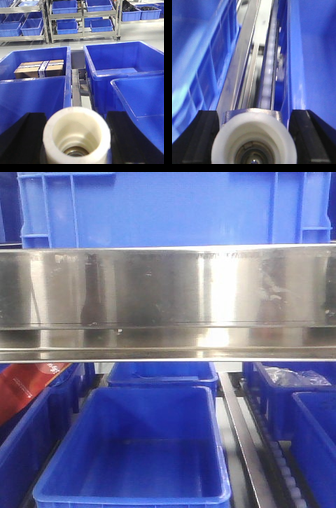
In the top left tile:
The depth of the empty box at (131, 58) is 953 mm.
The depth of the spot at pixel (160, 82) is 550 mm.
The camera's distance to the spot at pixel (80, 57) is greater than its distance to the spot at pixel (9, 75) by 175 mm.
Measured from the camera, the taped carton at (39, 68) is 791 mm away.
Out of the spot at pixel (77, 125) and the spot at pixel (128, 111), the one further from the camera is the spot at pixel (128, 111).
Measured point to point, the empty box at (131, 58) and the taped carton at (39, 68) are 507 mm apart.
Of the pair the spot at pixel (91, 134) and the spot at pixel (123, 151), the one farther out is the spot at pixel (91, 134).
The actual distance between the spot at pixel (77, 125) and the spot at pixel (80, 57) is close to 909 mm.
